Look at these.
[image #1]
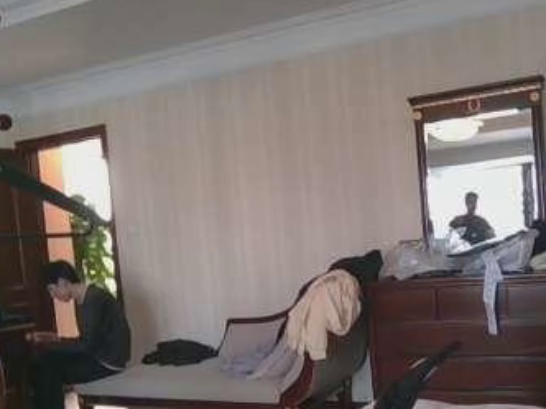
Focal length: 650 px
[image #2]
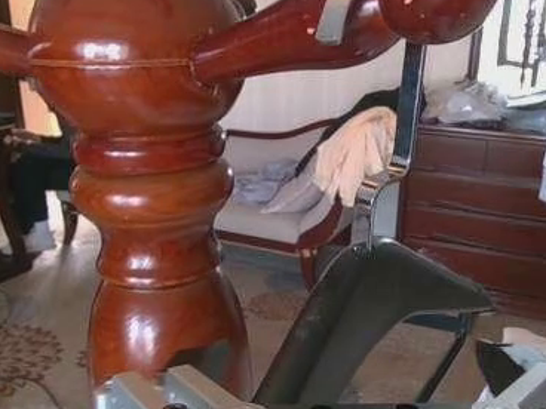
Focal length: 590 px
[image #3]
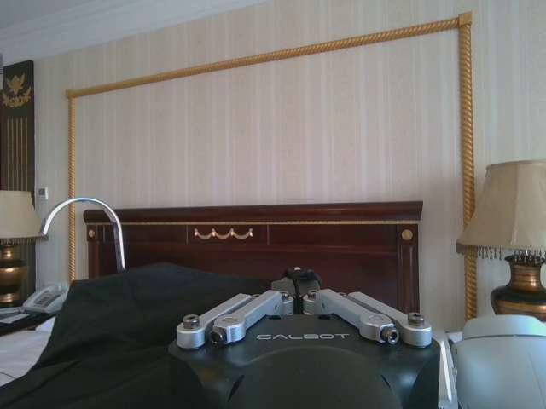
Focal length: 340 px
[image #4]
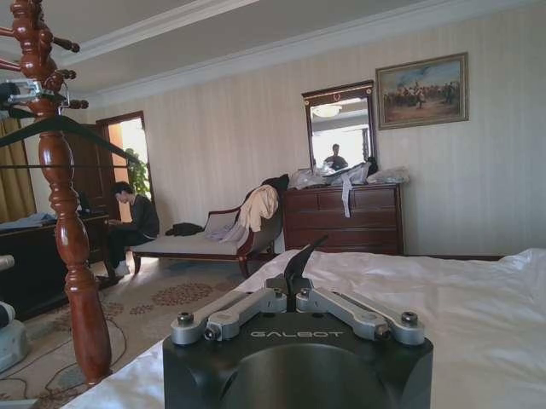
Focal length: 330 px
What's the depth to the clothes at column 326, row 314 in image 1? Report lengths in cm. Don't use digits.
Three hundred twenty-three centimetres.

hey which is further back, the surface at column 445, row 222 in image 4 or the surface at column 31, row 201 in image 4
The surface at column 31, row 201 in image 4.

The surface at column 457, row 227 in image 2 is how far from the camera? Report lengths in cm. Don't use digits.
Two hundred eighty-two centimetres.

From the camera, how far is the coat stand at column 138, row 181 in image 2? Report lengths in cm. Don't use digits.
Twenty-five centimetres.

